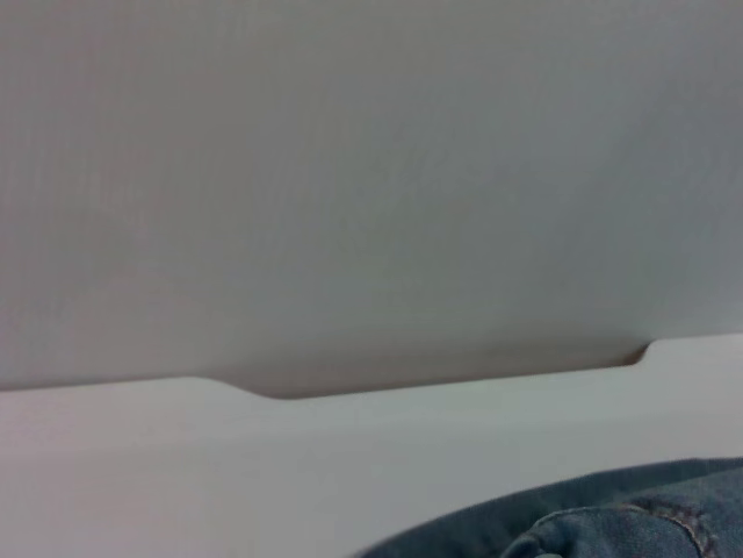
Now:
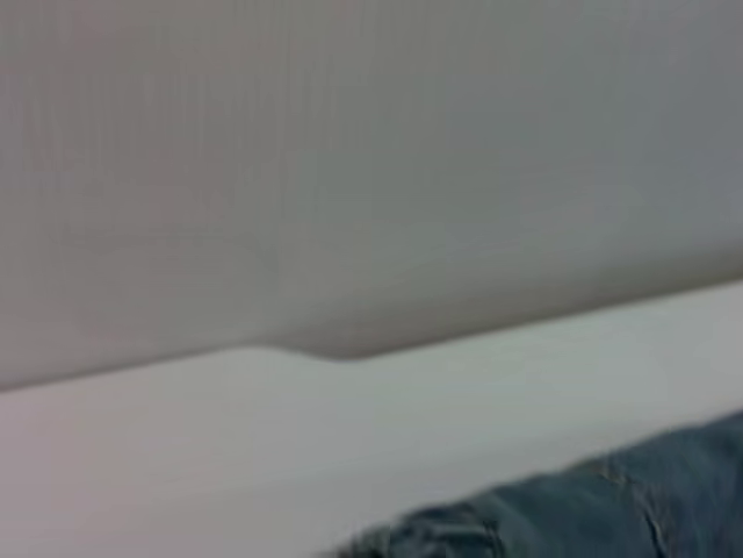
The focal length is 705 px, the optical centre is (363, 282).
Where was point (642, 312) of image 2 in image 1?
[515, 394]
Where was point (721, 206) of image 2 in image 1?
[582, 316]
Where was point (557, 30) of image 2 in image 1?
[484, 175]
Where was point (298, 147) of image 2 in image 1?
[274, 231]
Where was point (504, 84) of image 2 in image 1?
[439, 207]
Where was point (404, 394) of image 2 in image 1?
[323, 443]
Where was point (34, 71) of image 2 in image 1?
[82, 148]
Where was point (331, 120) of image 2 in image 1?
[304, 215]
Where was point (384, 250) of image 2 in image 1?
[322, 319]
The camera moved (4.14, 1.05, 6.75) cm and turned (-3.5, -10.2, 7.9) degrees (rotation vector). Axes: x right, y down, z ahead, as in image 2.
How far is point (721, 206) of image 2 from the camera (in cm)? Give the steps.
Same point in image 1: (582, 316)
Lens distortion: small
Corrected for the turn = (582, 316) rotated by (3.5, 10.2, -7.9) degrees = (729, 232)
Disparity in y = 232 - 206 = 26 px
Pixels from centre = 232 - 282 = -50 px
Depth = (focal length * move down - pixels from centre * move ahead) / disparity = (705 * 1.05 - (-50) * 6.75) / 26 = (740.25 - (-337.5)) / 26 = 1077.75 / 26 = 41.5 cm
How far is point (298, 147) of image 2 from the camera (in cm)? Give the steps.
Same point in image 1: (274, 231)
Lens distortion: small
Corrected for the turn = (274, 231) rotated by (3.5, 10.2, -7.9) degrees = (390, 192)
Disparity in x = 390 - 298 = 92 px
Pixels from centre = 390 - 363 = 27 px
Depth = (focal length * move right - pixels from centre * move ahead) / disparity = (705 * 4.14 - 27 * 6.75) / 92 = (2918.7 - 182.25) / 92 = 2736.45 / 92 = 29.7 cm
